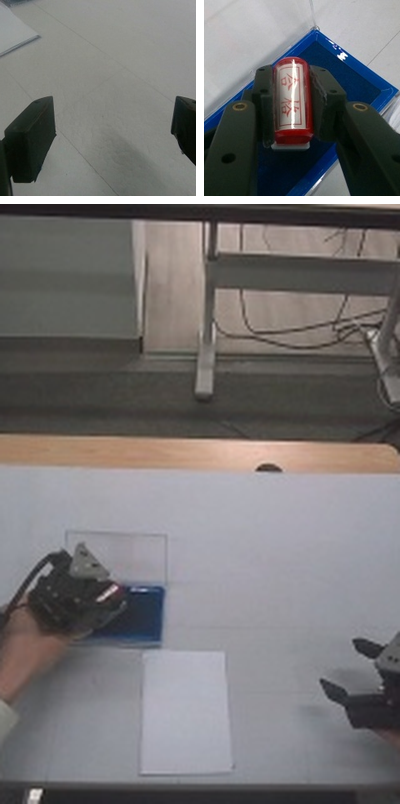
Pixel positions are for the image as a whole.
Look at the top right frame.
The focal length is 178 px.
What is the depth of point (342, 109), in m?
0.08
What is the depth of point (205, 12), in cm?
18.9
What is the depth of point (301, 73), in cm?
10.5
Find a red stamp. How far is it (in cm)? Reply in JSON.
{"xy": [291, 99], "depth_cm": 9.9}
